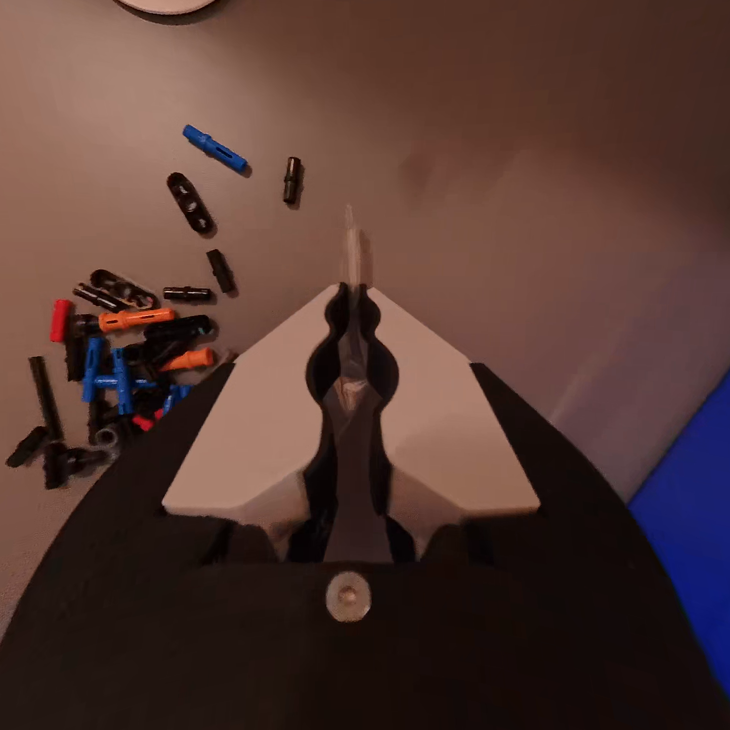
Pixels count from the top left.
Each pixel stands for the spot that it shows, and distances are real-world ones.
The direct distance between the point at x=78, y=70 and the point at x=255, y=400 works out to one hundred forty-five millimetres.
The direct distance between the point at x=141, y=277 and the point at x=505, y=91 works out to one hundred fifty-nine millimetres.
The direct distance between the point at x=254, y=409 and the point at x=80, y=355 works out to one hundred one millimetres.
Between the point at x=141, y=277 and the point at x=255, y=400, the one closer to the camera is the point at x=255, y=400.
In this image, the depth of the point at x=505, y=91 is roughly one hundred forty-six millimetres.
